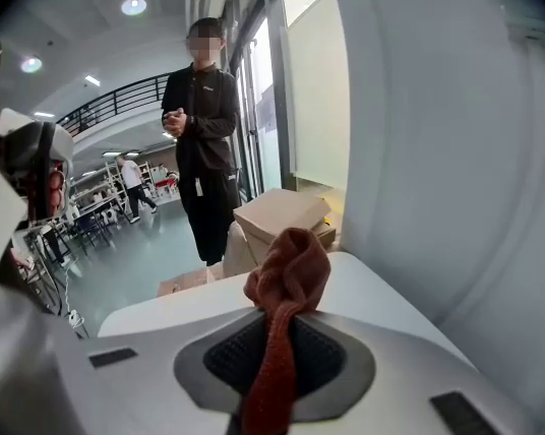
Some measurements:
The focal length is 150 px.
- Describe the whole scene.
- A reddish-brown cloth is held up at the gripper, above a white surface, with cardboard boxes just beyond it. A person in dark clothes stands behind the boxes near tall windows, and another person is further back in a large indoor space. There is a railing on an upper level and a plain pale surface on the right.
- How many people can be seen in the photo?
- Two people
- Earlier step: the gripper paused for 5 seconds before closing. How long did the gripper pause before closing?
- The gripper paused for 5 seconds before closing.
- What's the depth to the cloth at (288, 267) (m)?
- 0.098 m
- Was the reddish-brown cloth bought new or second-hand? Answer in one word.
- Unknown
